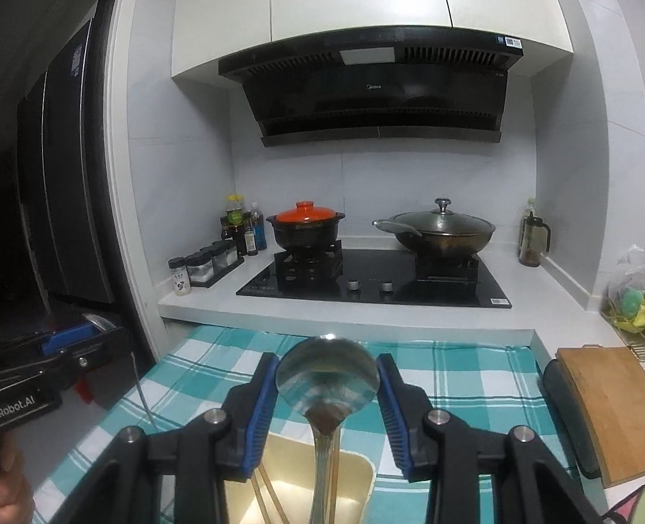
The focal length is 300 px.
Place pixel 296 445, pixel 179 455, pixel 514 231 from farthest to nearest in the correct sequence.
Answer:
pixel 514 231 > pixel 296 445 > pixel 179 455

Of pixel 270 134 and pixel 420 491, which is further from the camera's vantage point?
pixel 270 134

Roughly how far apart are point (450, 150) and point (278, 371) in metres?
1.097

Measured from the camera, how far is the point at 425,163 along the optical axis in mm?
1013

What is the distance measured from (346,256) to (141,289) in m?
0.694

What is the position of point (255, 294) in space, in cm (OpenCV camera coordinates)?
(-18.9, 9.1, 80.7)

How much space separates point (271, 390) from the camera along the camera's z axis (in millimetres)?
95

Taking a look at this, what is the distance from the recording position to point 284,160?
1.151m

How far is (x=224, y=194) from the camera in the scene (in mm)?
1156

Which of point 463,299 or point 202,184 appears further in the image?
point 202,184

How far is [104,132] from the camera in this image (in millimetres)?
577

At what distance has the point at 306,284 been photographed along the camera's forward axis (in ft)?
2.775

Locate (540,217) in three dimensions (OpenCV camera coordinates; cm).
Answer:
(82.2, -18.4, 88.3)

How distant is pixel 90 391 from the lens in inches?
49.06

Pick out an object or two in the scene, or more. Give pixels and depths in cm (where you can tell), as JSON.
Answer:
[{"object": "spoon", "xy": [325, 376], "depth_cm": 9.8}, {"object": "box", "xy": [358, 482], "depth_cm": 26.2}, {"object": "wooden cutting board", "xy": [617, 405]}]

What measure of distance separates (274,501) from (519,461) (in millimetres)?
373

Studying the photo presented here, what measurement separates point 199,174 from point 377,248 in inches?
29.18

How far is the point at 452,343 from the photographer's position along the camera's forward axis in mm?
588
